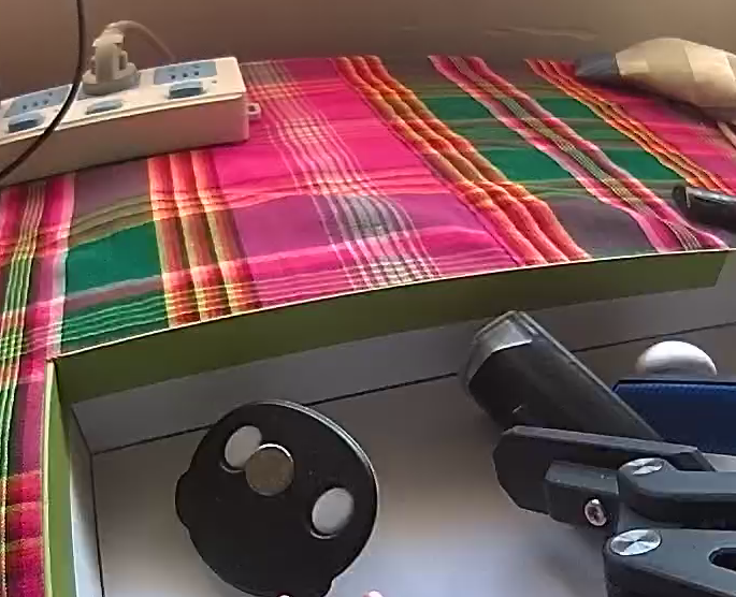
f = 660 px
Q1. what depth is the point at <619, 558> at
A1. about 7.4 centimeters

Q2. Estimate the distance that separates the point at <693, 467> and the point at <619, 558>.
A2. about 3.9 centimeters

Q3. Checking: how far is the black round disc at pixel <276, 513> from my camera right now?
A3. about 12.8 centimeters

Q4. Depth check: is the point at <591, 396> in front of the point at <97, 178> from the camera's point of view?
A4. yes

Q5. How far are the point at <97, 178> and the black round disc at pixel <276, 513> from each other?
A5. about 22.2 centimeters

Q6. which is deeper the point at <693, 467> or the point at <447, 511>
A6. the point at <447, 511>

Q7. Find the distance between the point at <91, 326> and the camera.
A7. about 20.4 centimeters

